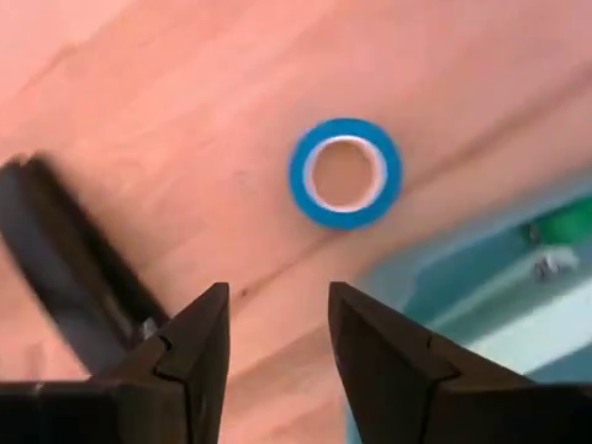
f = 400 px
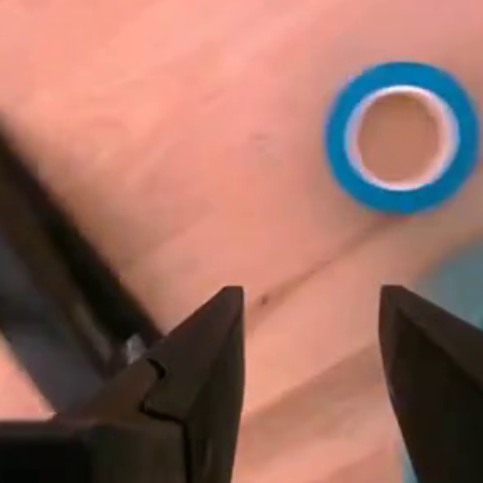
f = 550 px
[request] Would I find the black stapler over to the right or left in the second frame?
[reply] Left
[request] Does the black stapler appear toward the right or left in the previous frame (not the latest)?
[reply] Left
